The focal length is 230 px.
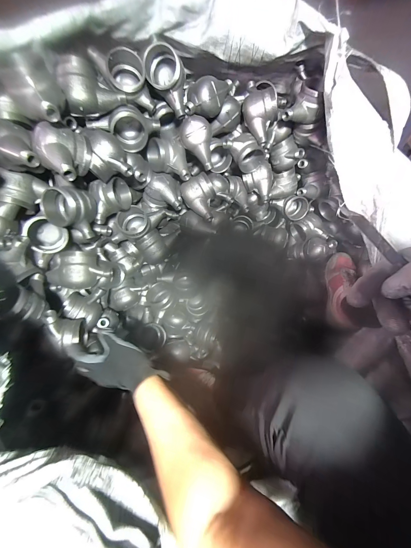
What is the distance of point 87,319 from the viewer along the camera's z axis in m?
0.52

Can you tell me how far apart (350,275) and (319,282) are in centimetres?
9.4

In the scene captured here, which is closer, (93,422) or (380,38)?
(93,422)

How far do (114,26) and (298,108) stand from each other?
0.45m

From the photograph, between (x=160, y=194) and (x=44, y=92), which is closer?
(x=44, y=92)

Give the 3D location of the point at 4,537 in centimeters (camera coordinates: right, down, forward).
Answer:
(-23.4, 30.7, 26.3)

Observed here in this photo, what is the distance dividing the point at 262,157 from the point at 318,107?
164 mm

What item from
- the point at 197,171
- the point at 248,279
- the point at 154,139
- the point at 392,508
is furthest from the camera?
the point at 248,279

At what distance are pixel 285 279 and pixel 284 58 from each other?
1.868 feet

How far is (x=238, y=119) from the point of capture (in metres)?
0.62

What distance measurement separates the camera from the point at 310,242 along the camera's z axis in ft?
2.49

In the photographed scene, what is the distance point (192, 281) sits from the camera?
741 millimetres

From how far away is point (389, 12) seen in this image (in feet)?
1.69

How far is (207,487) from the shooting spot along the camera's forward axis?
0.22m

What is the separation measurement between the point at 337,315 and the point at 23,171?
2.616 ft

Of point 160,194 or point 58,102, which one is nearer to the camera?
point 58,102

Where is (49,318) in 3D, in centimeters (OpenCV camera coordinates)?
(-30.0, 8.6, 43.6)

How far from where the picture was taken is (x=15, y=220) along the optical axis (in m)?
0.47

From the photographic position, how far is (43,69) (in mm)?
385

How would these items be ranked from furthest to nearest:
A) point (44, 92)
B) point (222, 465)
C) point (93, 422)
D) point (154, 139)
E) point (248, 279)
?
point (248, 279), point (154, 139), point (93, 422), point (44, 92), point (222, 465)

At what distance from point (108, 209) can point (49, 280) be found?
0.21m

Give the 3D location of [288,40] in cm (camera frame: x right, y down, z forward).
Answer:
(17.9, -50.0, 48.5)

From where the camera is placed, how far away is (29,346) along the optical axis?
0.52 meters
